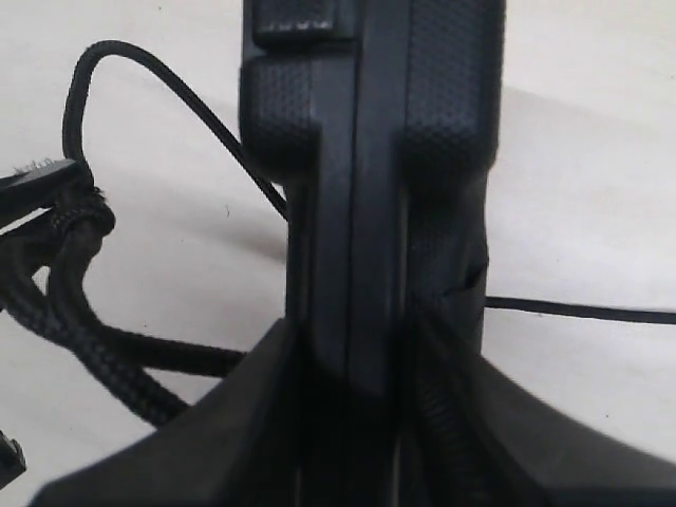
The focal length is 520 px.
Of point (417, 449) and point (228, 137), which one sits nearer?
point (417, 449)

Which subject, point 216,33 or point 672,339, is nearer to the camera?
point 672,339

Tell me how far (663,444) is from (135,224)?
35.1 centimetres

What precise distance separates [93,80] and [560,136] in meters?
0.312

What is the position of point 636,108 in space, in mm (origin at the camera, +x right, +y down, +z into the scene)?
(172, -71, 301)

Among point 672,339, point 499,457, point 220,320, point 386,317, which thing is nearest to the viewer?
point 499,457

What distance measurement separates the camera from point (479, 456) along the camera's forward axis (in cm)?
6.7

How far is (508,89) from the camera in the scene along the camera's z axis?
31.5 cm

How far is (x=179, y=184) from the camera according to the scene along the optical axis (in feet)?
1.162

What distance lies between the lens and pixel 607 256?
0.302 metres

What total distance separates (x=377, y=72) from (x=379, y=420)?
0.071 metres

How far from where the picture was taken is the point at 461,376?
0.282ft

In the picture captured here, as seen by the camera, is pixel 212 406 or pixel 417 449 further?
pixel 417 449

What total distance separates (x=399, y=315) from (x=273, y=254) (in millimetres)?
239

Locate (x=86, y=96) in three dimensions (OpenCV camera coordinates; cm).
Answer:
(-17.6, -9.5, 36.8)

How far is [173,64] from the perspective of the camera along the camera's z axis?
357 millimetres

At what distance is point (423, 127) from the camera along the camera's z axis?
0.344 ft

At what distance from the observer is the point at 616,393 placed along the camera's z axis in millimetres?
299

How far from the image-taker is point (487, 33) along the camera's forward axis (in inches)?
4.19

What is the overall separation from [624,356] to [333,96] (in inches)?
10.68

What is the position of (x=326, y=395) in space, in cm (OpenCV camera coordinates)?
(-0.2, 3.4, 10.7)

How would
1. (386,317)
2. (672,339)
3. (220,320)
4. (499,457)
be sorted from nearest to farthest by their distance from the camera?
(499,457)
(386,317)
(672,339)
(220,320)

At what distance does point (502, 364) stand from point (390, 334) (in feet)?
0.754
